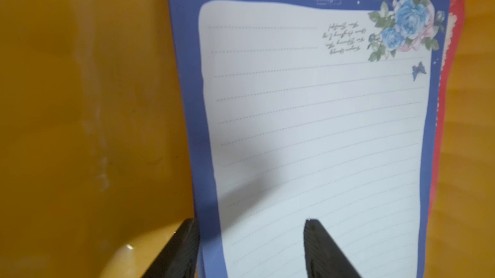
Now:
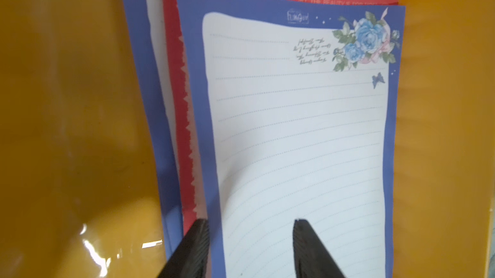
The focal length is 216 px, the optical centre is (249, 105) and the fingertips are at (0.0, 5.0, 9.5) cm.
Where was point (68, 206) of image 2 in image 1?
[100, 200]
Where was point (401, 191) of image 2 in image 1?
[445, 203]
